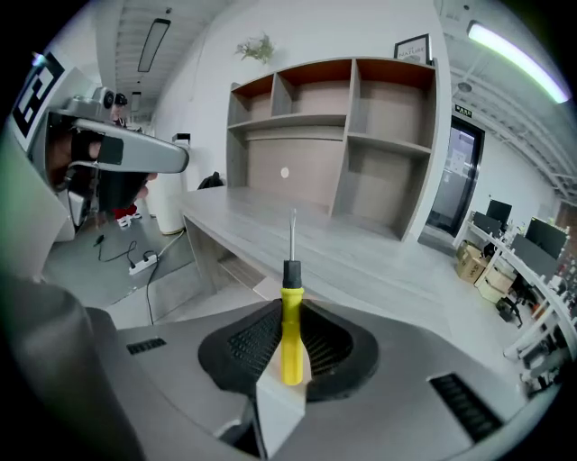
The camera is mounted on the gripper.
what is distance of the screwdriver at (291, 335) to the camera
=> about 10.0 cm
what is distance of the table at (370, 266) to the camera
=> about 24.9 cm
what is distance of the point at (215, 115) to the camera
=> about 79.5 cm
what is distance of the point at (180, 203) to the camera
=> about 45.2 cm
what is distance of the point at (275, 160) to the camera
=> about 67.0 cm
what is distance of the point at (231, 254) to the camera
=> about 88.8 cm
